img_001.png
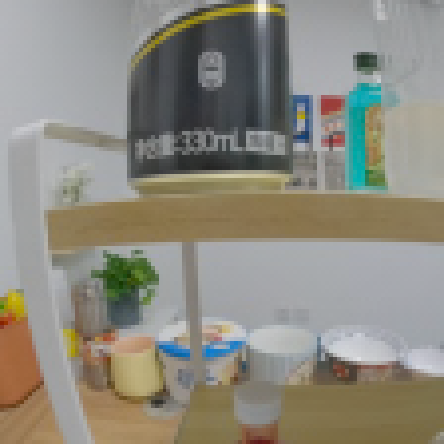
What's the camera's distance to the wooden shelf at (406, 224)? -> The camera sees the wooden shelf at (406, 224) at a depth of 74 millimeters.
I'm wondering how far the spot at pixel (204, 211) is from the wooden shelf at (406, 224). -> Measured point to point, the wooden shelf at (406, 224) and the spot at pixel (204, 211) are 48 millimeters apart.
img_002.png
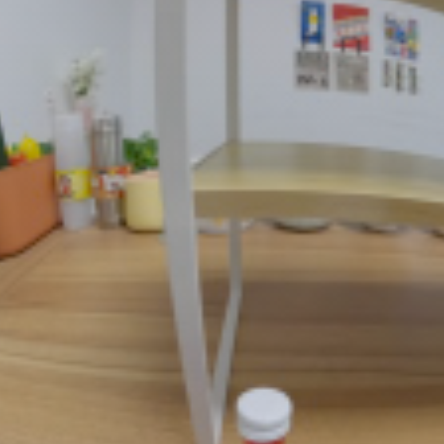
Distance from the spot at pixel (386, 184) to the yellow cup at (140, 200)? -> The 3D distance between the yellow cup at (140, 200) and the spot at pixel (386, 184) comes to 452 millimeters.
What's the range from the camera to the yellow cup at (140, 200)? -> The range from the camera to the yellow cup at (140, 200) is 542 millimeters.
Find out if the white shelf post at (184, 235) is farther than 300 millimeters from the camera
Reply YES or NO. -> NO
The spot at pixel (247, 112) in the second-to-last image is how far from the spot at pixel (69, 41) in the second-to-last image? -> The direct distance between the spot at pixel (69, 41) in the second-to-last image and the spot at pixel (247, 112) in the second-to-last image works out to 1640 millimeters.
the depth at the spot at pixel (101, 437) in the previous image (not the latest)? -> The estimated depth of the spot at pixel (101, 437) in the previous image (not the latest) from the camera is 412 millimeters.
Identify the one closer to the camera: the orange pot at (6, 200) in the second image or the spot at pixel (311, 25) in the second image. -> Weighing the orange pot at (6, 200) in the second image against the spot at pixel (311, 25) in the second image for camera distance, the nearer is the orange pot at (6, 200) in the second image.
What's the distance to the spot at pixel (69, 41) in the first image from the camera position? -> The spot at pixel (69, 41) in the first image appears at a camera distance of 1307 millimeters.
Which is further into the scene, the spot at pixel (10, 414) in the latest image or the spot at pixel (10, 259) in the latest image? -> Of the spot at pixel (10, 414) in the latest image and the spot at pixel (10, 259) in the latest image, the one farther from the camera is the spot at pixel (10, 259) in the latest image.
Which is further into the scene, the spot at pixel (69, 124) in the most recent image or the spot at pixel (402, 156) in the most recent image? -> Comparing the spot at pixel (402, 156) in the most recent image and the spot at pixel (69, 124) in the most recent image, the more distant object is the spot at pixel (69, 124) in the most recent image.
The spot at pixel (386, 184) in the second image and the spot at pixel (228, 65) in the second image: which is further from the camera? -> Between the spot at pixel (228, 65) in the second image and the spot at pixel (386, 184) in the second image, the one that lies farther from the camera is the spot at pixel (228, 65) in the second image.
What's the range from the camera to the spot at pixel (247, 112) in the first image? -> The spot at pixel (247, 112) in the first image has a depth from the camera of 92 millimeters.
